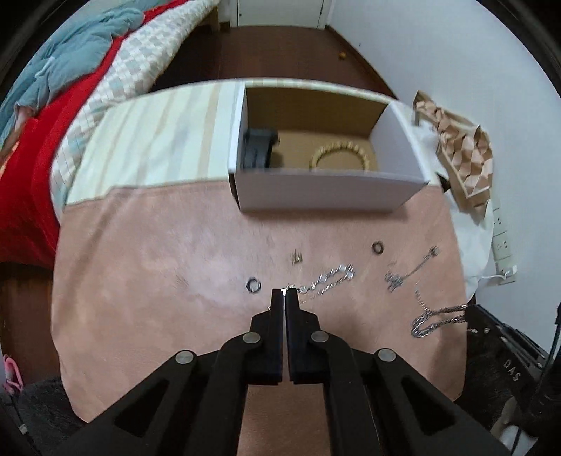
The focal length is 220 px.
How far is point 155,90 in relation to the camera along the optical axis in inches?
33.99

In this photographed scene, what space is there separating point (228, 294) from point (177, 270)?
0.182ft

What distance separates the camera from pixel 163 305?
17.8 cm

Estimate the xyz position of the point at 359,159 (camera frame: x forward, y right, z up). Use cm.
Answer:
(24.9, 9.8, 10.0)

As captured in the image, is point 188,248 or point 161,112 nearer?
point 188,248

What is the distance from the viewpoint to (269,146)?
18.7 cm

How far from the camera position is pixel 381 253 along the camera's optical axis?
216 mm

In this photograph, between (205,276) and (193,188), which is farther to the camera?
(193,188)

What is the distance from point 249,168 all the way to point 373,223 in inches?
5.79

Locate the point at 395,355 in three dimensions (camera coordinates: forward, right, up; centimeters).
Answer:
(6.3, 4.2, -4.3)

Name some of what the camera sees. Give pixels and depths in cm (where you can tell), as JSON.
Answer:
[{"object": "striped cloth", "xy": [151, 140], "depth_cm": 23.3}, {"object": "bead", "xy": [410, 272], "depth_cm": 21.3}, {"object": "thin silver disc chain", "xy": [328, 276]}, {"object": "wall socket", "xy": [501, 241]}, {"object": "pink mat", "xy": [157, 266], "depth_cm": 18.8}, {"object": "gold beaded bracelet", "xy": [338, 156]}]

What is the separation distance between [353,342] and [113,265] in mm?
265

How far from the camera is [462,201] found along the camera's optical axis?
1.719 feet

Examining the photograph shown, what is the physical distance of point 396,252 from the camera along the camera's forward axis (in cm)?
21.8

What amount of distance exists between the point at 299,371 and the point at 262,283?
133 mm

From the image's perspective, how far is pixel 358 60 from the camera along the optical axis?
1124mm

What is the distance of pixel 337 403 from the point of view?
1.76 inches
